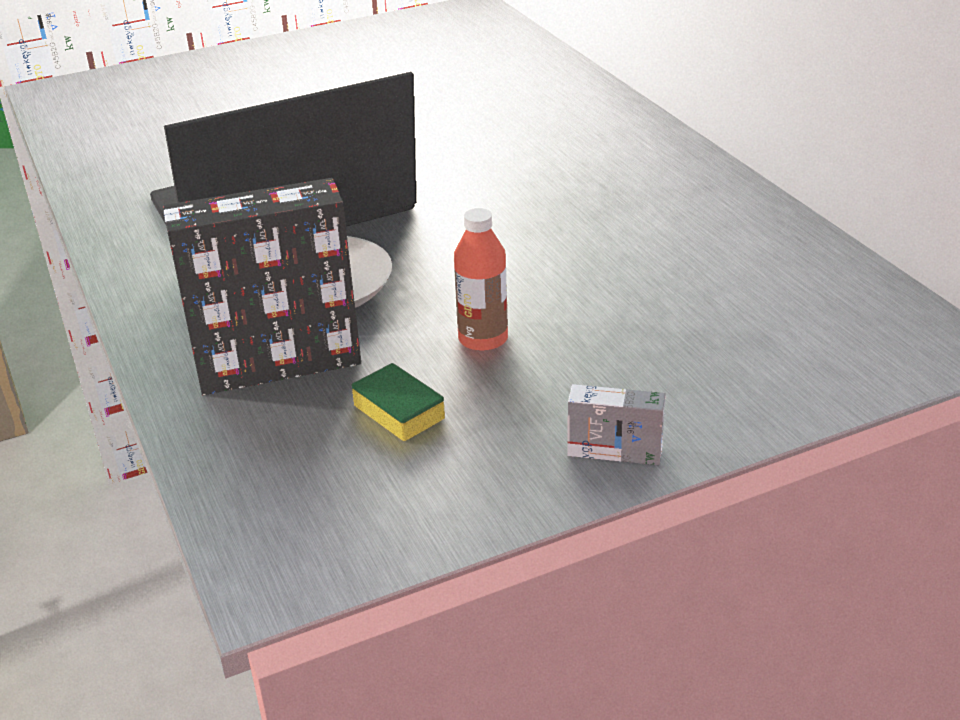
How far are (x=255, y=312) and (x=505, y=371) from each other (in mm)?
274

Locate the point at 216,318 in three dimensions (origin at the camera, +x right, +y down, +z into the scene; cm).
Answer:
(-27.2, -4.3, 127.0)

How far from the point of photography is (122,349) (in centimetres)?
139.5

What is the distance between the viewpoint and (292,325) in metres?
1.300

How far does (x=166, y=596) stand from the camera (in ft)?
7.468

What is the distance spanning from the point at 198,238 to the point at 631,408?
0.455m

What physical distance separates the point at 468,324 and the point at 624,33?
0.771m

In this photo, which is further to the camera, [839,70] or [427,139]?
[427,139]

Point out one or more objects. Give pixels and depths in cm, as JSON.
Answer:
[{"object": "sponge", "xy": [398, 401], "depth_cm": 124.8}, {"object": "box", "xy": [615, 424], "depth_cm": 117.8}]

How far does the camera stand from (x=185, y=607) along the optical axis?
7.388ft

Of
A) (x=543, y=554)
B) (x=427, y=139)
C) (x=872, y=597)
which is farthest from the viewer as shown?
(x=427, y=139)

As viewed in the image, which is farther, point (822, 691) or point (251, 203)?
point (251, 203)

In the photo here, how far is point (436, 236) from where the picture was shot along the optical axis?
1.579 m

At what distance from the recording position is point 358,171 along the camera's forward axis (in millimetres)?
1561

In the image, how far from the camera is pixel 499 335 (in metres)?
1.364

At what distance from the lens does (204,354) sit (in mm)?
1290

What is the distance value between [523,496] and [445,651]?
1.554ft

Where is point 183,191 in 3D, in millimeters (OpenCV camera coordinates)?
(-353, -201, 1466)
